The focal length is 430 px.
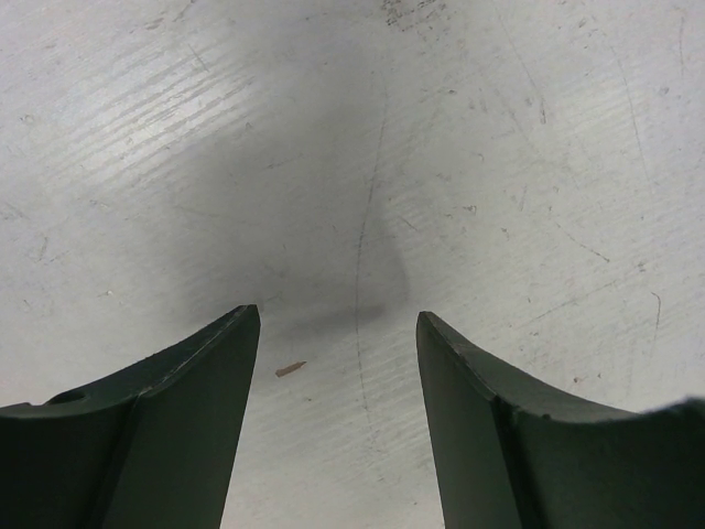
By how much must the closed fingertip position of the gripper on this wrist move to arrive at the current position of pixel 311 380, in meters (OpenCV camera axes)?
(-0.011, 0.027, 0.024)

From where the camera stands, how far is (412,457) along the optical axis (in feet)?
0.652

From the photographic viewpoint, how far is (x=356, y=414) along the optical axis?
0.184 m

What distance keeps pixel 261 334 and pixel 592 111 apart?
13.9cm

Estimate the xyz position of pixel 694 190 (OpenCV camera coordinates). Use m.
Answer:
(0.131, -0.030, 0.163)

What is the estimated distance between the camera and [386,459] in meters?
0.197

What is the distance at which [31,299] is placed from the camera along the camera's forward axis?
0.470 ft

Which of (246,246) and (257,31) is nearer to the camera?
(257,31)

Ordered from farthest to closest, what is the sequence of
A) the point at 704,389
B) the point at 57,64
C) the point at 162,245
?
the point at 704,389 → the point at 162,245 → the point at 57,64

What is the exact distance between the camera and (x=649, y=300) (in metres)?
0.181

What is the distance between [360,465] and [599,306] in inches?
4.90

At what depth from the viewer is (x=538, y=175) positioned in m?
0.151

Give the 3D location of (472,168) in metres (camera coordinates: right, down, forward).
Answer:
(0.041, -0.034, 0.147)

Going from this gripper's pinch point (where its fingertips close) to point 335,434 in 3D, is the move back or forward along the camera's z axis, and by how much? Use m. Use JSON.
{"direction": "forward", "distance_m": 0.037}

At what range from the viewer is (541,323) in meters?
0.178

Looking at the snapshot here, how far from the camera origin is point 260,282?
0.153 metres

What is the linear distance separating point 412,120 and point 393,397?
0.363 feet

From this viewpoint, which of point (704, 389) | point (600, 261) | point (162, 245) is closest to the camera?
point (162, 245)

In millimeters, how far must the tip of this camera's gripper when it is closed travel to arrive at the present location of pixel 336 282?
15

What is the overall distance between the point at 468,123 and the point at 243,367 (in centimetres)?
10.5

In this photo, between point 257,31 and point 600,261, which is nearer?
point 257,31

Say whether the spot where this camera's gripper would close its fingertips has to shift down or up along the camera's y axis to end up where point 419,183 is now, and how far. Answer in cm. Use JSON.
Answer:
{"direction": "up", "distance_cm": 4.6}

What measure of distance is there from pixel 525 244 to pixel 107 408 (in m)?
0.145

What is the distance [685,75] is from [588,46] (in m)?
0.038

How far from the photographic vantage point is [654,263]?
0.174 meters

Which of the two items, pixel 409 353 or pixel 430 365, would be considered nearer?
pixel 430 365

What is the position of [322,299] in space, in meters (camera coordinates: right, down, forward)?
(-0.010, 0.011, 0.159)
